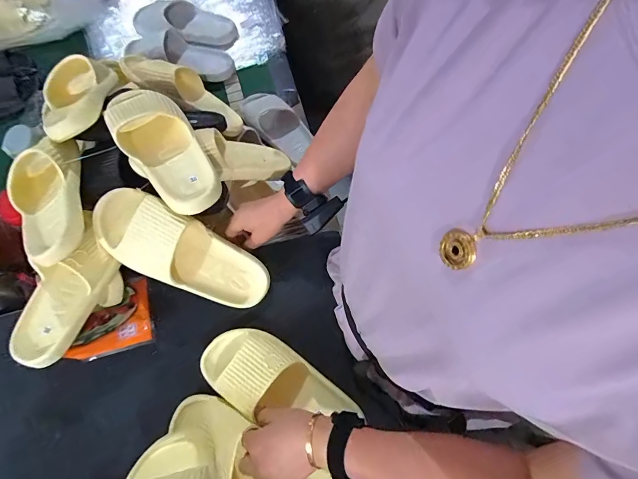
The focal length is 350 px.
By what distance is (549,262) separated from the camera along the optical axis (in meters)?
0.173

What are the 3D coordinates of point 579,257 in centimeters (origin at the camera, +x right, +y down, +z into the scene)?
(12.2, 0.8, 16.2)

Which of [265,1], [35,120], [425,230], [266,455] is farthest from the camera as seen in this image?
[265,1]

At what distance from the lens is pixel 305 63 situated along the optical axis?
128.9 centimetres

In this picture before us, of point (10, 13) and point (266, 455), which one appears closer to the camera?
point (266, 455)

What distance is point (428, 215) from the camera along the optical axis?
0.231m

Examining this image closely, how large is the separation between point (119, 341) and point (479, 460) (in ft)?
1.628

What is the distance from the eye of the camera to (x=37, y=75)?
903mm

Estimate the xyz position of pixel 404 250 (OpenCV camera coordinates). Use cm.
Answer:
(6.4, 0.8, 25.9)

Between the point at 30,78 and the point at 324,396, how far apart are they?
3.513ft

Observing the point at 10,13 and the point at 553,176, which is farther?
the point at 10,13

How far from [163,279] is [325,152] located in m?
0.302

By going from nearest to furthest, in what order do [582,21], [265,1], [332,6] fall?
[582,21] < [265,1] < [332,6]

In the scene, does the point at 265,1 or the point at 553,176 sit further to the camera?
the point at 265,1

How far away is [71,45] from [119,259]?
867 millimetres

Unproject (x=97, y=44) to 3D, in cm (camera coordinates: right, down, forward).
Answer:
(-61.6, -54.2, 96.2)

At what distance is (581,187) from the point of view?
158 mm

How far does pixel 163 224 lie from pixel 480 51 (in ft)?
1.427

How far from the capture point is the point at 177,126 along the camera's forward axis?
1.743 ft

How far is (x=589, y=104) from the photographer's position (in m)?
0.152

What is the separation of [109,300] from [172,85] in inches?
16.79

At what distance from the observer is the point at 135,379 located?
0.521m

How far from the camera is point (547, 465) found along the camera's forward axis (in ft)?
0.908
